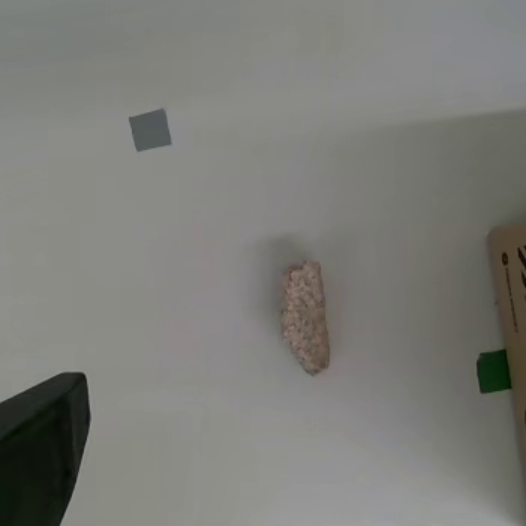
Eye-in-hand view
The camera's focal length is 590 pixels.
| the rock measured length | 3 in |
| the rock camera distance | 13 in |
